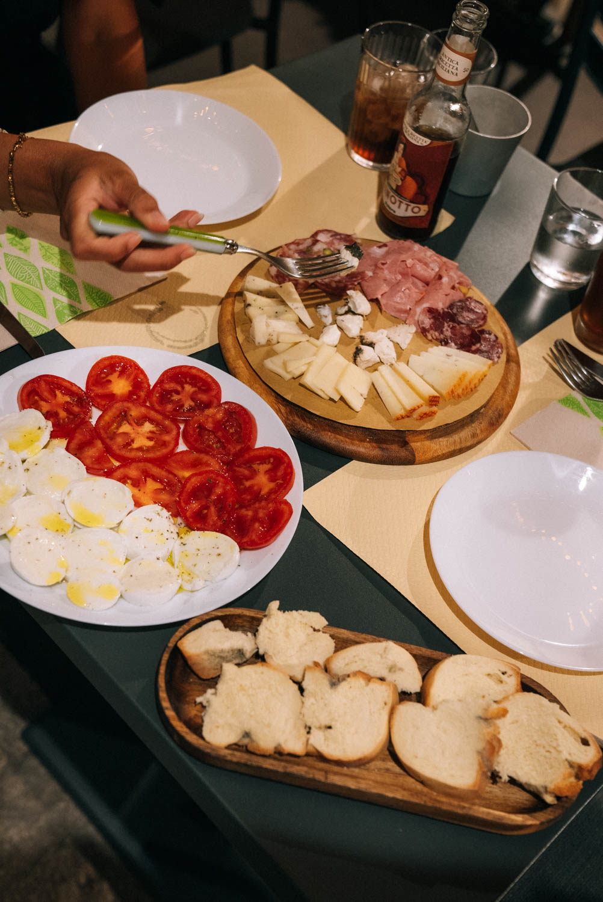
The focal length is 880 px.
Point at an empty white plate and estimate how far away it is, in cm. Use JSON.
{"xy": [185, 151], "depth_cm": 90.9}
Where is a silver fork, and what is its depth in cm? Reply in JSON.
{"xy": [219, 245], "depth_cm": 71.2}
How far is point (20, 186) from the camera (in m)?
0.789
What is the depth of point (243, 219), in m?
0.885
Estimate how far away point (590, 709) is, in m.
0.634
